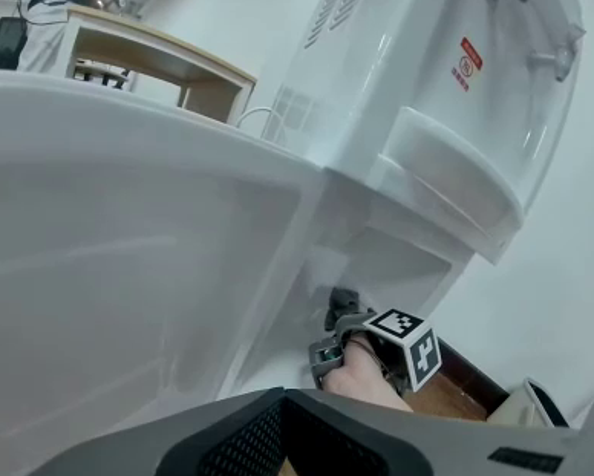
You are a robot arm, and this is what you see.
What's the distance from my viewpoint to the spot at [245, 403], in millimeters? That's 79 mm.
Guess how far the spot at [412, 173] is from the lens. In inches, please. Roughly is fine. I'd say 7 in.
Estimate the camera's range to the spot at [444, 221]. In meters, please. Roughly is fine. 0.19 m or so.
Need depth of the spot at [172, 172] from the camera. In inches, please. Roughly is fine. I'd say 3 in.
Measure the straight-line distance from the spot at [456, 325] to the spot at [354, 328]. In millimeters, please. Straight line: 641 mm.
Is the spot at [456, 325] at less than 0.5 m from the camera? No.
